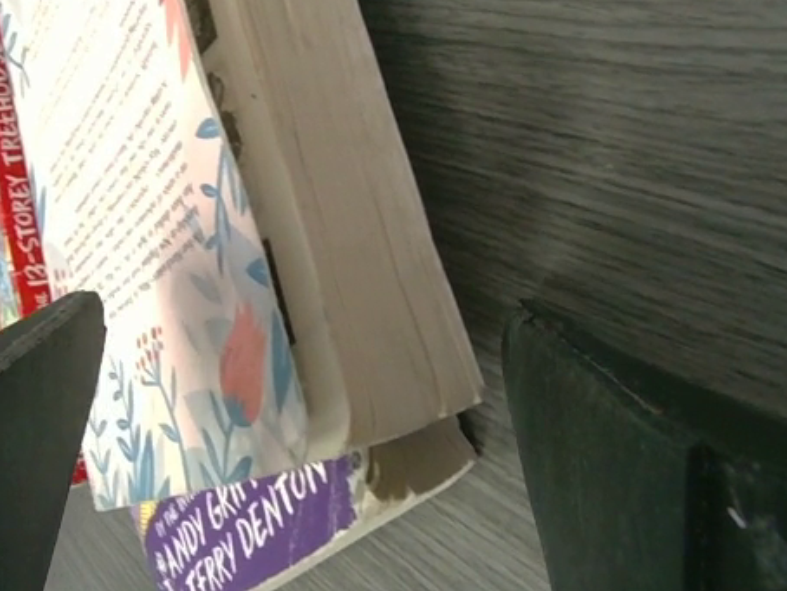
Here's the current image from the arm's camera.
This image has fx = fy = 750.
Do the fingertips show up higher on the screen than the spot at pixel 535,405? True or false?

true

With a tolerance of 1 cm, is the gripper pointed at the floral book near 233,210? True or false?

false

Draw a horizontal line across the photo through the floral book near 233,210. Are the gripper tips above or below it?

below

